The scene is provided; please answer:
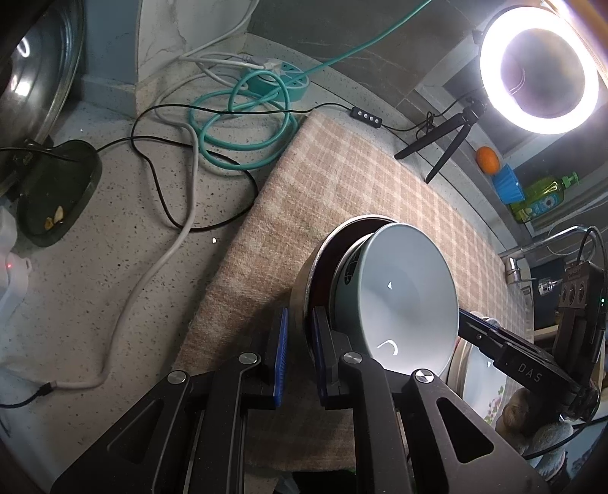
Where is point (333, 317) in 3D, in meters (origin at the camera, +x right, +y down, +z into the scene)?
(0.017, 0.033, 0.116)

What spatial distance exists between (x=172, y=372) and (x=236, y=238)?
0.444ft

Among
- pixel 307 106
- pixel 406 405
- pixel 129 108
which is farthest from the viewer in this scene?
pixel 307 106

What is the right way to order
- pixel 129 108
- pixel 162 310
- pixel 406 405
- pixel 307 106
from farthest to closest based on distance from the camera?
pixel 307 106 > pixel 129 108 > pixel 162 310 > pixel 406 405

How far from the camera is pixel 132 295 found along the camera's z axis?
14.9 centimetres

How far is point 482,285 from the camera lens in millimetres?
338

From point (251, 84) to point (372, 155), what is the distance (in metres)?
0.220

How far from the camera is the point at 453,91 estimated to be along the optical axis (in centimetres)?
37.9

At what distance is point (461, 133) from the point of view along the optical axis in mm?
301

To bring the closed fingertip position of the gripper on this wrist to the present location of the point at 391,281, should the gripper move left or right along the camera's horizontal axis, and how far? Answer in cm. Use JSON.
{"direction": "right", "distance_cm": 5.8}

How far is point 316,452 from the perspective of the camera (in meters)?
0.157

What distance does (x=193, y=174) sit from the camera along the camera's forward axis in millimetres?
217

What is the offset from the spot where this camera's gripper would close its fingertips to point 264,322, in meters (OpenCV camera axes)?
(-0.028, 0.021, 0.049)

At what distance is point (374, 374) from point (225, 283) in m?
0.136

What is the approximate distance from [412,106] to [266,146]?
33.3 cm

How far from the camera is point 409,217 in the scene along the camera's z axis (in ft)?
0.969

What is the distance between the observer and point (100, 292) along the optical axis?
0.501 ft

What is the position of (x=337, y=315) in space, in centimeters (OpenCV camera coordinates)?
(1.9, 3.2, 11.5)

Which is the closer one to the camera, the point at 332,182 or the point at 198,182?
the point at 198,182

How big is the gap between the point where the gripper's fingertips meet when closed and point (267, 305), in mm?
61

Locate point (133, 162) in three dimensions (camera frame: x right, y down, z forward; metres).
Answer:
(-0.187, -0.101, 0.200)

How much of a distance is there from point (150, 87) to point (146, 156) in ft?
0.344

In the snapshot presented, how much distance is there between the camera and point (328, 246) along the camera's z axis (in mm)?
137

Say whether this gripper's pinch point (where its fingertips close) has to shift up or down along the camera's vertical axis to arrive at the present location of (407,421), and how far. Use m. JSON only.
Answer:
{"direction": "down", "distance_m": 0.021}

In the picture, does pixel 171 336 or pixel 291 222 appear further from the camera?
pixel 291 222

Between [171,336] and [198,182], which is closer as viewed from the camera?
[171,336]

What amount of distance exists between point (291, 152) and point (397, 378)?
229 millimetres
